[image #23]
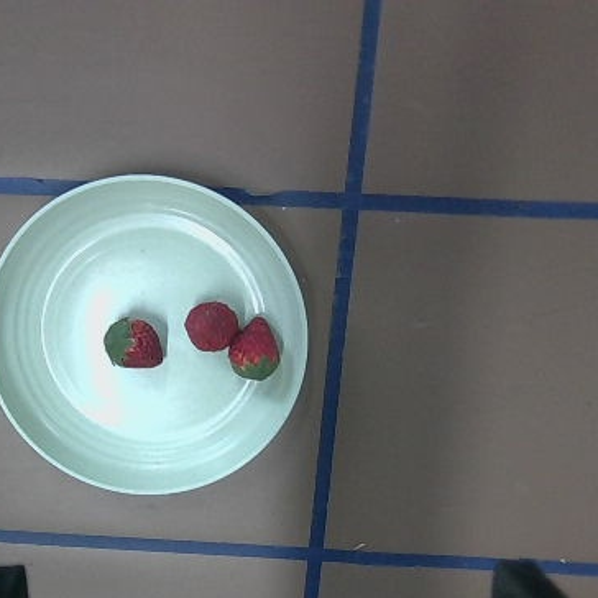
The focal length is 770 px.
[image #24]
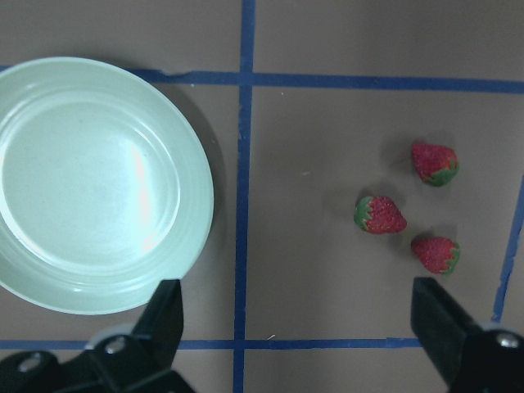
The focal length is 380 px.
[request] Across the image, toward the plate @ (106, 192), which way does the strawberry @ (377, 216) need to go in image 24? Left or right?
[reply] Left.
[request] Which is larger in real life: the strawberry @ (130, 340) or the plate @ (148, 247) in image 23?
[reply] The plate.
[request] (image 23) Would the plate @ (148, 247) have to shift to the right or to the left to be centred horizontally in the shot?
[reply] Right.
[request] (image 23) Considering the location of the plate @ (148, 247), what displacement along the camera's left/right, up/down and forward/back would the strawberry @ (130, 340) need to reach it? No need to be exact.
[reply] 10 mm right; 57 mm up; 12 mm forward.
